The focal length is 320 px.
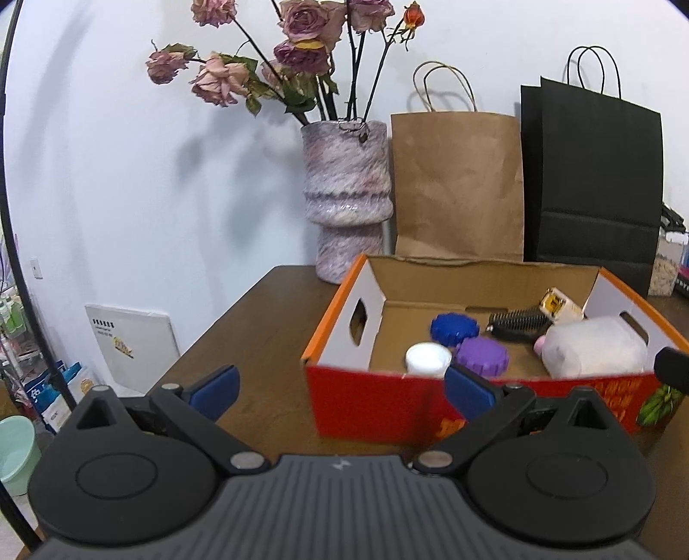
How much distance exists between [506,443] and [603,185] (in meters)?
0.487

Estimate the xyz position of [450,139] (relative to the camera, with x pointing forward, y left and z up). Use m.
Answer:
(0.425, -0.162, 0.222)

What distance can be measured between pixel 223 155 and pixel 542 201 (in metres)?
0.564

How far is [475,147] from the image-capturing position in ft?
1.364

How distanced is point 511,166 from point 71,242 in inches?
46.38

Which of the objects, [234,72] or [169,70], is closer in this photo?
[234,72]

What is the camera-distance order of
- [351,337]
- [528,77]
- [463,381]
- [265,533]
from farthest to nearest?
[528,77], [351,337], [463,381], [265,533]

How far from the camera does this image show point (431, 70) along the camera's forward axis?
16.02 inches

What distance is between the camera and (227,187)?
0.587m

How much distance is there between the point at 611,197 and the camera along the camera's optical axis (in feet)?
1.125

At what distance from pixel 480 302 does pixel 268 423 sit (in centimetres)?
29.3

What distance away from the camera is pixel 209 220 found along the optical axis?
62.3 centimetres

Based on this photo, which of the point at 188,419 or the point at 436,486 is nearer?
the point at 436,486

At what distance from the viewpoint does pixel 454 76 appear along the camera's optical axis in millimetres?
426

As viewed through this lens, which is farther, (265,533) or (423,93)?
(423,93)

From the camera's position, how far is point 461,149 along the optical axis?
1.389 ft

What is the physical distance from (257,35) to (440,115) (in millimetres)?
376

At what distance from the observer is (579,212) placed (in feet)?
1.201

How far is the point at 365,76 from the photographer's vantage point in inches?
17.94

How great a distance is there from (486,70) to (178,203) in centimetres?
66.2

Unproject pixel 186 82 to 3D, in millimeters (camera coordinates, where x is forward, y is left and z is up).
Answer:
(509, 324, 427)

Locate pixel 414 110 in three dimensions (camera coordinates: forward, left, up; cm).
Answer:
(46.6, -11.9, 29.4)

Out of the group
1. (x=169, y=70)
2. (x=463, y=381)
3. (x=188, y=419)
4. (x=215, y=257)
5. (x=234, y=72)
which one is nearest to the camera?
(x=188, y=419)
